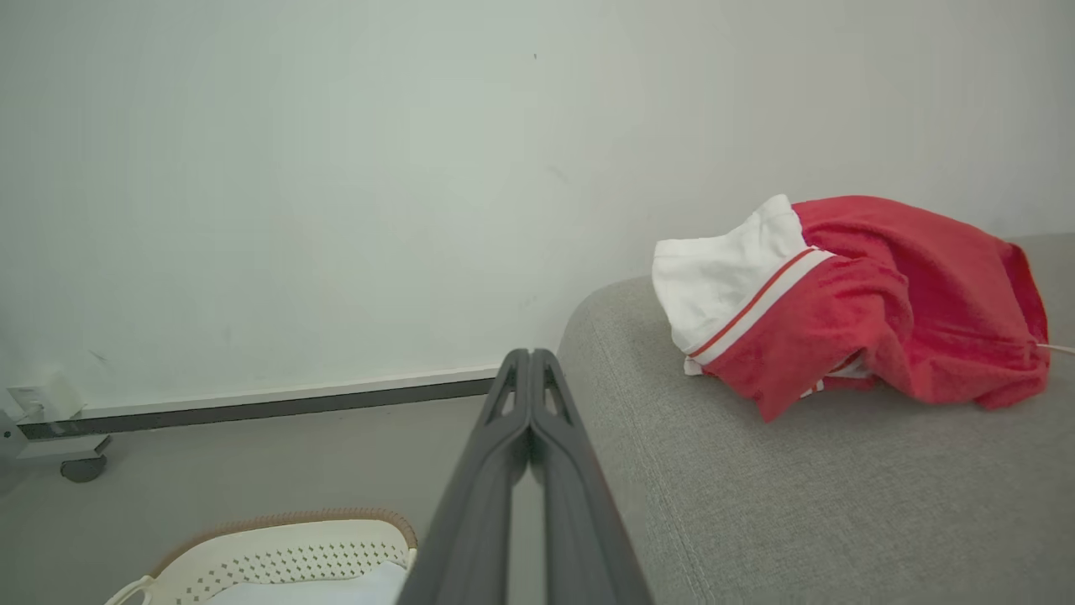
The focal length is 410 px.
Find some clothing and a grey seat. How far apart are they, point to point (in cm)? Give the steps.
Clothing: at (852, 291), depth: about 20.6 cm
Grey seat: at (894, 498), depth: about 20.3 cm
Difference across the image: about 10.9 cm
Depth difference = 20.6 - 20.3 = 0.3 cm
Total distance = sqrt(difference across the image^2 + depth difference^2) = sqrt(10.9^2 + 0.3^2) = 10.9 cm
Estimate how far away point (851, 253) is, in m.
0.229
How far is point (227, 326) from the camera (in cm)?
74.9
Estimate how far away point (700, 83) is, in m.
0.596
